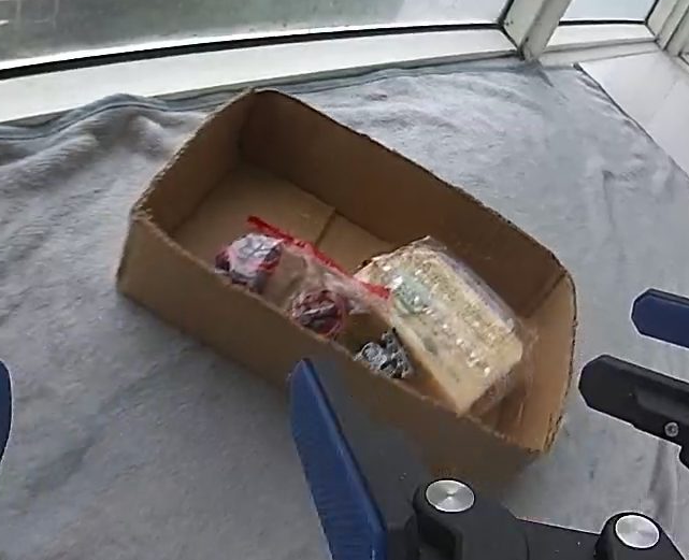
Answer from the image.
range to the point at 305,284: 0.36 m
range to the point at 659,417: 0.18 m
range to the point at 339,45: 0.60 m
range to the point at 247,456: 0.32 m
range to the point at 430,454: 0.34 m
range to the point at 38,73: 0.40 m
